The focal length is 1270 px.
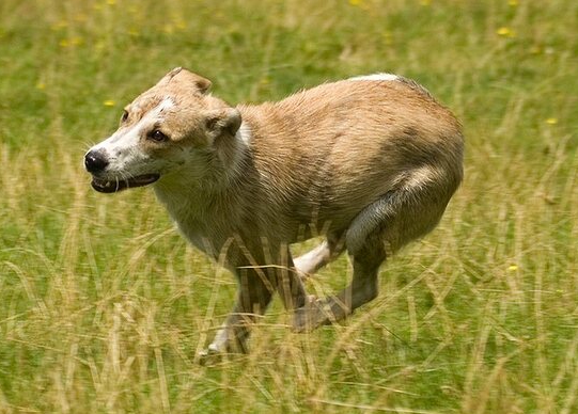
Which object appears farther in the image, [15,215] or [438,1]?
[438,1]

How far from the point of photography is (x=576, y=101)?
443 inches

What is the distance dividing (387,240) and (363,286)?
302 mm

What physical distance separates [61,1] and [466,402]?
375 inches

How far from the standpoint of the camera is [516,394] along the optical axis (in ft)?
19.5

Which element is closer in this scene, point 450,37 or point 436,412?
point 436,412

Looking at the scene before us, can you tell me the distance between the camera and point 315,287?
7.07 m

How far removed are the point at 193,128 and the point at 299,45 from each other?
602 centimetres

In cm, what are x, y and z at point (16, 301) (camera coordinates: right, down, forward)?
(-151, 52, 705)

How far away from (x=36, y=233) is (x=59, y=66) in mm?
4231

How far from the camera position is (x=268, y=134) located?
23.3ft

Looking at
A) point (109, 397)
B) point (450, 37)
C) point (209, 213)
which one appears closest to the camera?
point (109, 397)

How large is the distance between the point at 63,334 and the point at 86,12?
7.68 metres

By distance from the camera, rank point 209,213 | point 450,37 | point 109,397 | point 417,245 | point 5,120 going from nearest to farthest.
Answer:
point 109,397 → point 209,213 → point 417,245 → point 5,120 → point 450,37

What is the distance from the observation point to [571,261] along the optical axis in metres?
7.73

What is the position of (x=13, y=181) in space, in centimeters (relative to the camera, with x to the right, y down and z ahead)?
(-193, -18, 889)

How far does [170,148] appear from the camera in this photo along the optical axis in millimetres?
6527

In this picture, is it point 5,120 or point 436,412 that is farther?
point 5,120

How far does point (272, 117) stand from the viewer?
7230mm

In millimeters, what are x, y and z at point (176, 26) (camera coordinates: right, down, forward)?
(-1159, -1870, 13093)

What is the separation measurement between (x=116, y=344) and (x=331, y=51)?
699 centimetres

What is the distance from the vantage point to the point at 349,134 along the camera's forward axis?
7055 millimetres

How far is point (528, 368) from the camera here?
249 inches
